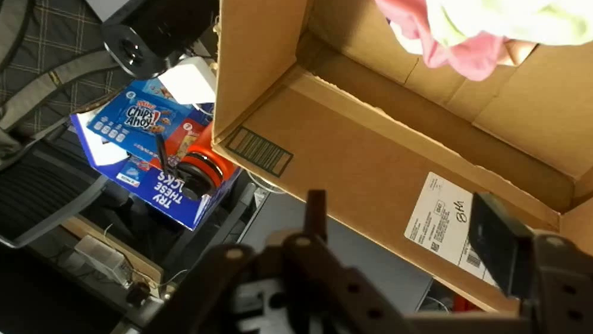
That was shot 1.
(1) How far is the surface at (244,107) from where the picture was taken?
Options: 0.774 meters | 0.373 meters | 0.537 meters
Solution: 0.537 meters
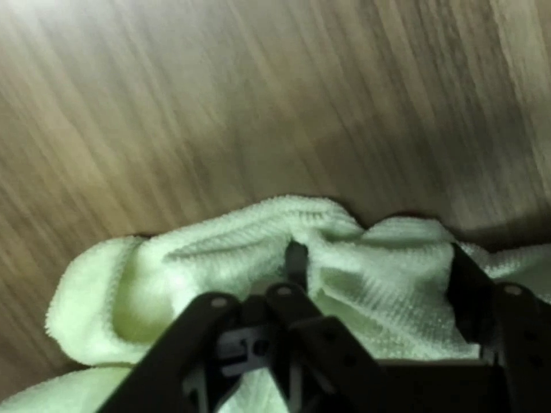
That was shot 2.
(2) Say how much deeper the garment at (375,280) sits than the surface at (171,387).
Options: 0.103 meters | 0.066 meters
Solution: 0.066 meters
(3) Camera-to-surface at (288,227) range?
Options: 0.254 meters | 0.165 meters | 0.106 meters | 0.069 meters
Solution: 0.165 meters
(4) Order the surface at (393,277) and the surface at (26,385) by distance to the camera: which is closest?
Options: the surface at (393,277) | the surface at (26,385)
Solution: the surface at (393,277)
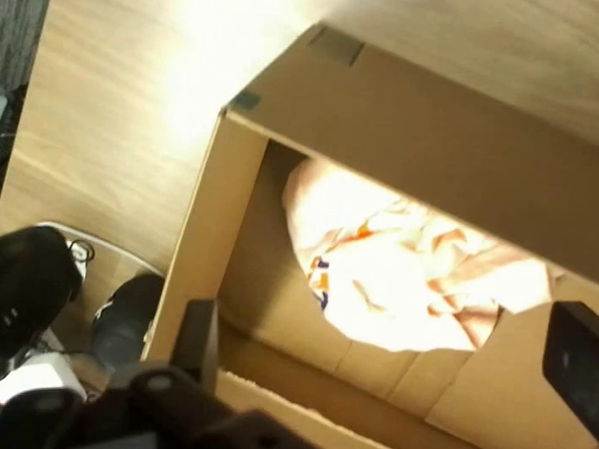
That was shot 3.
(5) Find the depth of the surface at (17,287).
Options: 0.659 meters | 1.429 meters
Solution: 0.659 meters
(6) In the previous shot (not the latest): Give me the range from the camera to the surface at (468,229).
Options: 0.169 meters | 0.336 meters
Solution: 0.169 meters
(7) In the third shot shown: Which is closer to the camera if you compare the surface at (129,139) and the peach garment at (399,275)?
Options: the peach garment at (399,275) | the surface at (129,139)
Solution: the peach garment at (399,275)
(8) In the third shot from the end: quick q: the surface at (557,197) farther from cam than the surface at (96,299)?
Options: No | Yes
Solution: No
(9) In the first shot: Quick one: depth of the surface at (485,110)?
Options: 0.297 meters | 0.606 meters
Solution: 0.606 meters
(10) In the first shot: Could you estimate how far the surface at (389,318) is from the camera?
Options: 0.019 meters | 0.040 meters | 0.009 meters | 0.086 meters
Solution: 0.086 meters
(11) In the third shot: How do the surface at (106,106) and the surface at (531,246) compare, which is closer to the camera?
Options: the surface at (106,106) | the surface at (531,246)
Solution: the surface at (531,246)
